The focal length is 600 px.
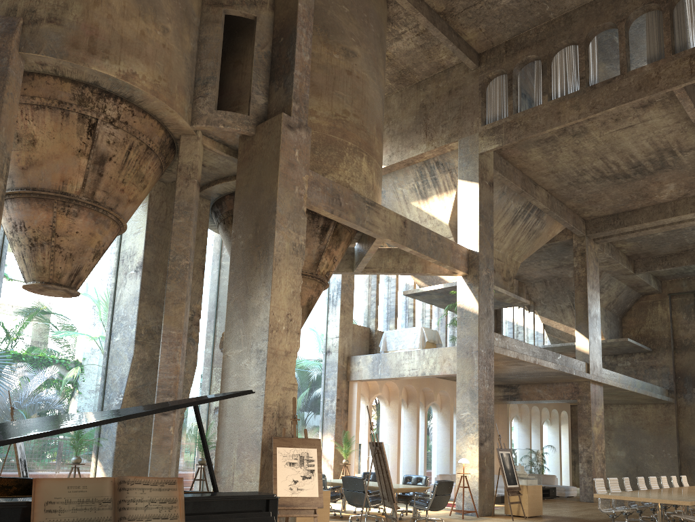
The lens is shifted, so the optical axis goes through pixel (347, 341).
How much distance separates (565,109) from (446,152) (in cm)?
344

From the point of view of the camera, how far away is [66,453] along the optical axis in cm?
4121

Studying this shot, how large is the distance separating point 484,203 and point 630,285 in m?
14.1

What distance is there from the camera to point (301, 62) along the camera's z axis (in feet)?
31.5

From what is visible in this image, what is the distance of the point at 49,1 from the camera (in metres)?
7.98

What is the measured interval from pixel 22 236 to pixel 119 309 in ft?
9.18

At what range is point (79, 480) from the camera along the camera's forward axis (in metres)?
1.46

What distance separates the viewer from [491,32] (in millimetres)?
14626

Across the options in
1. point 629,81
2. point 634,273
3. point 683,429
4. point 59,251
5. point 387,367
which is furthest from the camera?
point 683,429

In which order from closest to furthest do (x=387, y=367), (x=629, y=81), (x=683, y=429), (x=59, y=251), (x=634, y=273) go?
(x=59, y=251)
(x=629, y=81)
(x=387, y=367)
(x=634, y=273)
(x=683, y=429)

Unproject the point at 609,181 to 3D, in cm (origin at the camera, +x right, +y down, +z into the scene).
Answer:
(764, -468, 1741)

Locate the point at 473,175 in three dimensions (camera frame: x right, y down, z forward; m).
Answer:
(3.16, -4.17, 14.95)

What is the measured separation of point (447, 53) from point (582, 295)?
30.1 feet

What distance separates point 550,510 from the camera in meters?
15.8

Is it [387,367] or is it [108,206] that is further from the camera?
[387,367]

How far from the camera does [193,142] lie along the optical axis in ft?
31.9

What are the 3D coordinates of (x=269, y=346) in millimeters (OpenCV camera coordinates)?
(-1120, 65, 8599)

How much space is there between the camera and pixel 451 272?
1458 cm

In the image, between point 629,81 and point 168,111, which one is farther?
point 629,81

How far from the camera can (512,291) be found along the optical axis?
25333 mm

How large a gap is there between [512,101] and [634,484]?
63.0ft

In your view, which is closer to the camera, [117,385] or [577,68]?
[117,385]

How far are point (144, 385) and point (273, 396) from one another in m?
3.68
